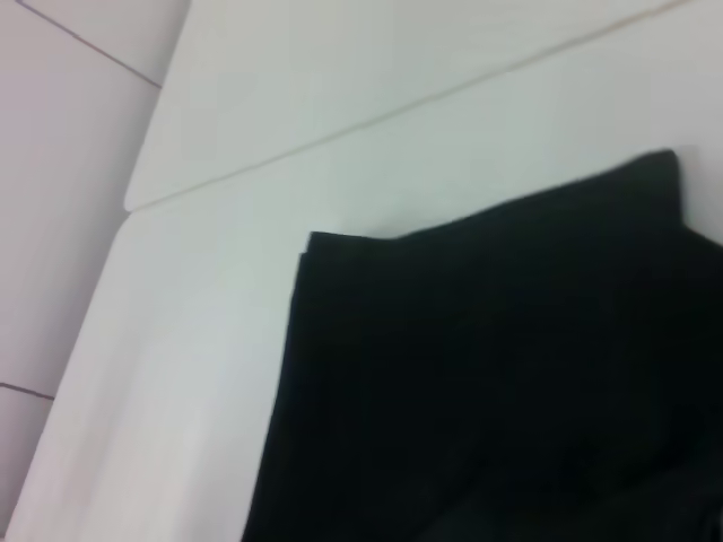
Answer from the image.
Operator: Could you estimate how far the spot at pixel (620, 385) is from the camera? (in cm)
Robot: roughly 26.5 cm
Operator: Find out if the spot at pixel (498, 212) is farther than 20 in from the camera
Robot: no
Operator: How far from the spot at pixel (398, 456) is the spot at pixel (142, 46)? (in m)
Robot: roughly 0.707 m
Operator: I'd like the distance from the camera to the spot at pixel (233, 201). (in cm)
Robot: roughly 58.4 cm
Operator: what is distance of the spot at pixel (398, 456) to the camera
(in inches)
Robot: roughly 12.9 in
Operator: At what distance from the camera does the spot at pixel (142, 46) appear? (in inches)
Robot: roughly 33.7 in
